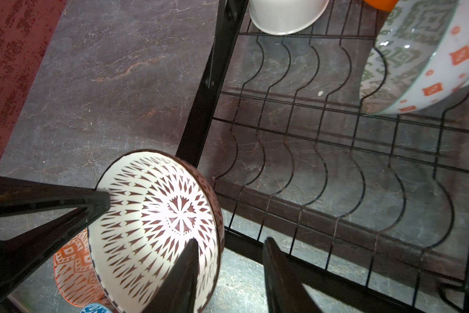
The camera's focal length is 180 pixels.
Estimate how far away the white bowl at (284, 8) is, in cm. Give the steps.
Real size ≈ 9.4 cm
Edges: (249, 10), (323, 10)
Size in pixels = 323 − 249 = 74 px
Depth = focal length × real size ÷ size in pixels = 180 × 9.4 ÷ 74 = 22.9 cm
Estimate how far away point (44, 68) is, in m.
0.460
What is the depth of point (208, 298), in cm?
11.4
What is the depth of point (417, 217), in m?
0.190
